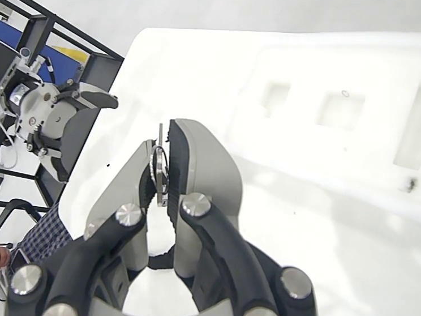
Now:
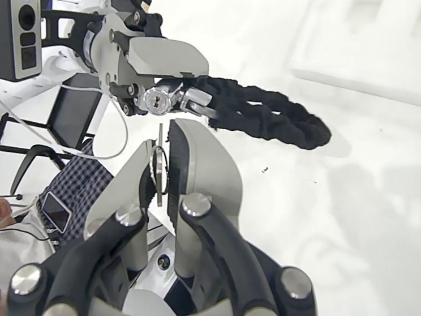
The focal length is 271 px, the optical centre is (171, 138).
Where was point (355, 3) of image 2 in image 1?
[271, 89]
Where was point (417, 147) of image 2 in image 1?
[328, 235]
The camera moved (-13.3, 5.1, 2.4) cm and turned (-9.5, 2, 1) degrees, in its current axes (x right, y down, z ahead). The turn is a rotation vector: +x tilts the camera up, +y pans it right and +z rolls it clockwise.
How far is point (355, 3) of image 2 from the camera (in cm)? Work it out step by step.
Match in image 1: (271, 89)
Lens distortion: too large to triangulate
Depth by eye ≈ 38.0 cm
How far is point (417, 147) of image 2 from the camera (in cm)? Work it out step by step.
Match in image 1: (328, 235)
Lens distortion: too large to triangulate
Depth by eye ≈ 33.4 cm
